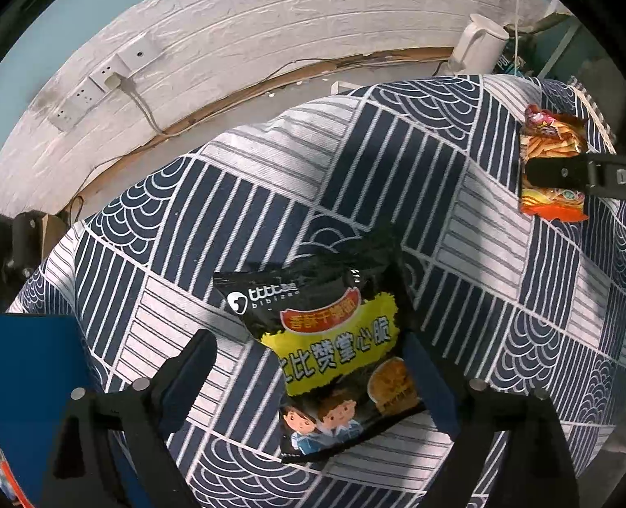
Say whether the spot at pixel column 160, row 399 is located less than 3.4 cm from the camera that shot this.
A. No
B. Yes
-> A
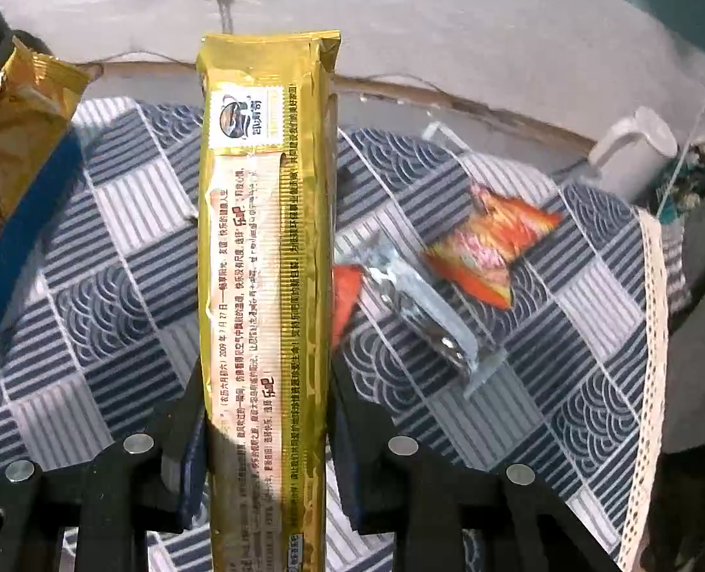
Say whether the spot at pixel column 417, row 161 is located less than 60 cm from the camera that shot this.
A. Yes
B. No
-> A
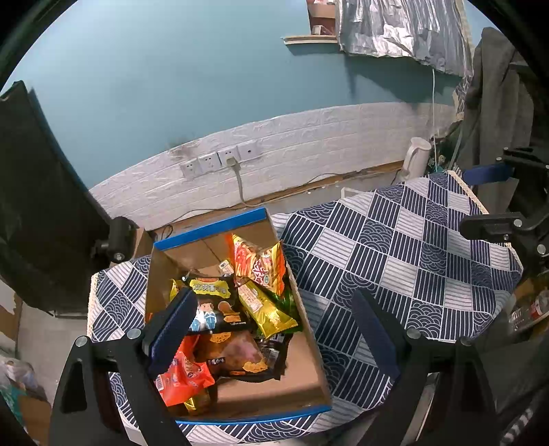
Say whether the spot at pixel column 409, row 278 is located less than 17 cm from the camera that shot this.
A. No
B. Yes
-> A
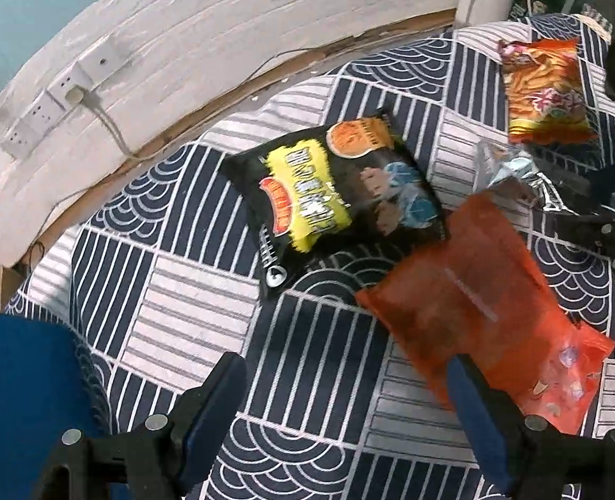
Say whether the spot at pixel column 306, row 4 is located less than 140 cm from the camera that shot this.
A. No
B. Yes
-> B
